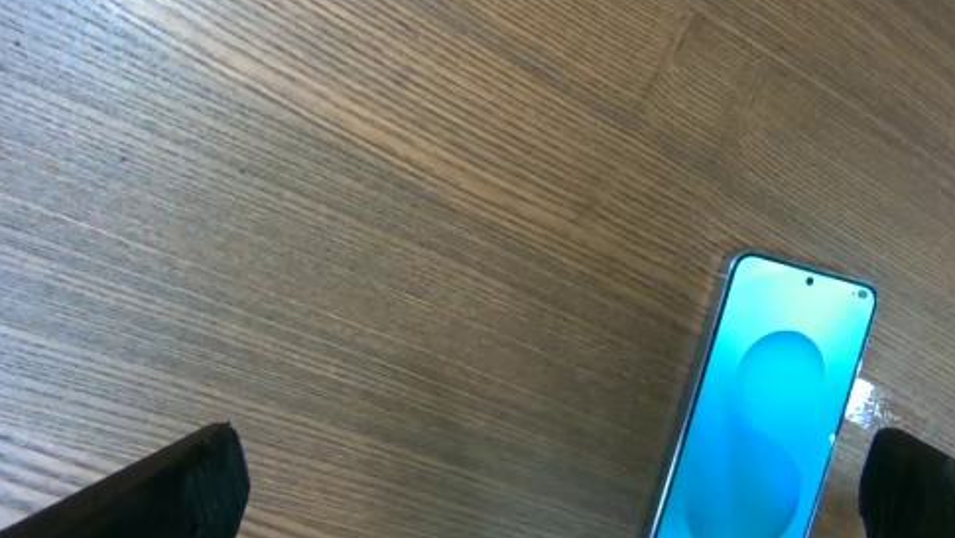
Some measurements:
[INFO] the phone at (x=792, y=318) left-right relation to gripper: right
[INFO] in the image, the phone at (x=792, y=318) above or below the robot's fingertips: above
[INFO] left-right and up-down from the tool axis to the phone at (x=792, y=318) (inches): right 3.5, then down 2.6
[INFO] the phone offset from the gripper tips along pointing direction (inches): 5.5
